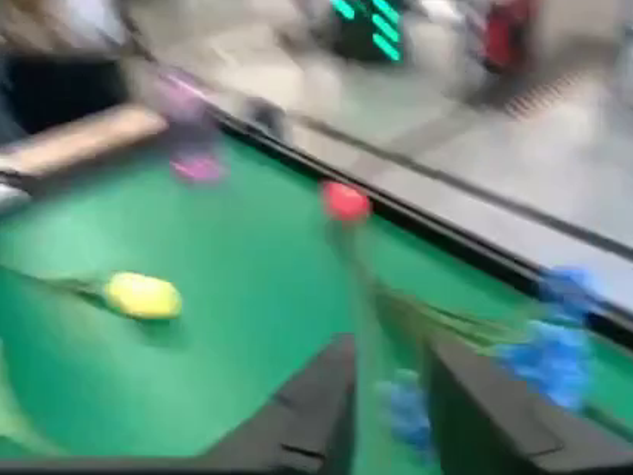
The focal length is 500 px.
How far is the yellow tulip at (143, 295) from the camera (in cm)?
43.0
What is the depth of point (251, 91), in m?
3.165
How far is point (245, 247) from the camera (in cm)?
51.7
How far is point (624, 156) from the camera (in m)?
2.217
